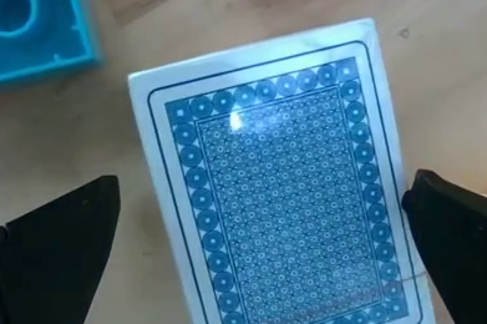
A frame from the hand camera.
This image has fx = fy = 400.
If the blue card located at x=264, y=116 and the blue block located at x=4, y=1 swapped places, on which side of the blue card located at x=264, y=116 would the blue block located at x=4, y=1 then be in the image, right or left? -> right
If a tool sweeps the blue card located at x=264, y=116 leftward in the camera image, does the blue card located at x=264, y=116 get closer to the blue block located at x=4, y=1? -> yes
